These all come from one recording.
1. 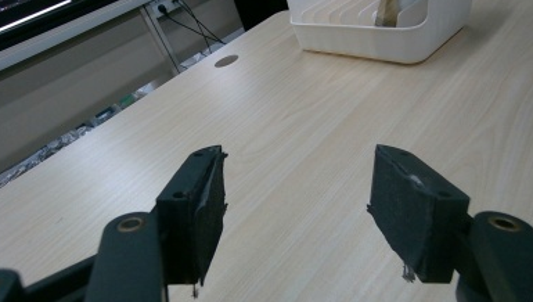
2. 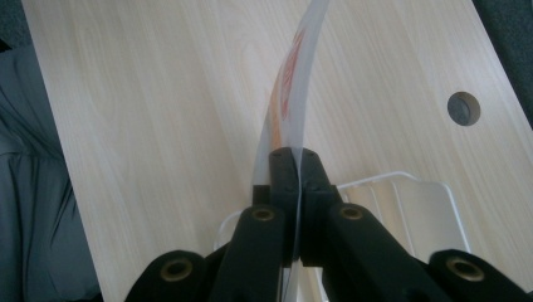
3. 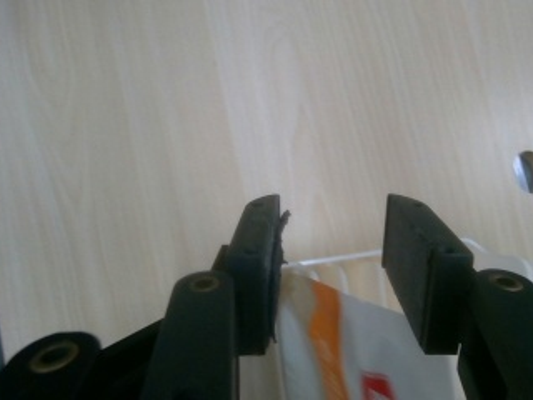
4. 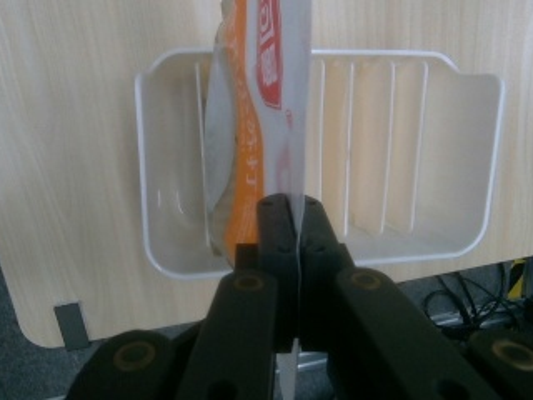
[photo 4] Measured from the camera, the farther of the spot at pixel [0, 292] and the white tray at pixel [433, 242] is the spot at pixel [0, 292].
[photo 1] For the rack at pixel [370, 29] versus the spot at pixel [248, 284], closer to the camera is the spot at pixel [248, 284].
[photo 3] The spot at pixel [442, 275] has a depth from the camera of 7 cm.
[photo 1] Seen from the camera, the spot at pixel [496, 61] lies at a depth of 32 cm.
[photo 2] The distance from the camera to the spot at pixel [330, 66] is 37 cm.
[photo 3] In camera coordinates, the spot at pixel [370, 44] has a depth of 36 cm.
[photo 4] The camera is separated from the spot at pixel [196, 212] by 31 cm.
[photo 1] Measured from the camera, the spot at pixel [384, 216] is 9 cm away.
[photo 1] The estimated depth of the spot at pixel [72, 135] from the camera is 140 cm.
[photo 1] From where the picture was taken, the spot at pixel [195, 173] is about 8 cm away.
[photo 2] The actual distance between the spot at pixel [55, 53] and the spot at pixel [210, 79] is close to 20 cm.
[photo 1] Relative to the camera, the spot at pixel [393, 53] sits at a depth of 36 cm.
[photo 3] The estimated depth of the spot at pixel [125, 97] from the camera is 31 cm.
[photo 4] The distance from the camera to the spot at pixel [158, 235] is 27 cm.
